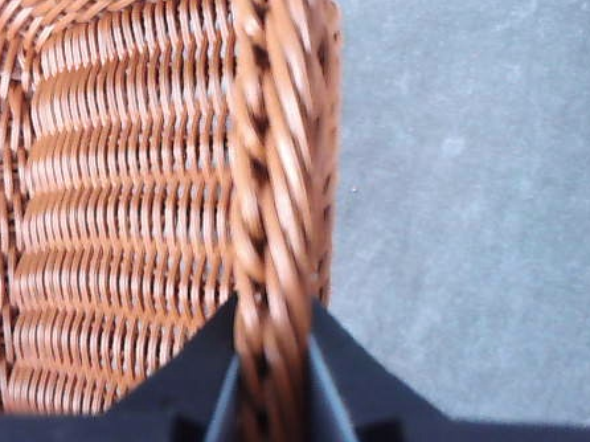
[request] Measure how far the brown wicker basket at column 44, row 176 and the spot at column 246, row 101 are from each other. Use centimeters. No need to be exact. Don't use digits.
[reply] sixteen centimetres
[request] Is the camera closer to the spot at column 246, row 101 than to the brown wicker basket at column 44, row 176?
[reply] yes
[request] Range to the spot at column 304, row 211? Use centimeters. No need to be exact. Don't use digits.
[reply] ten centimetres
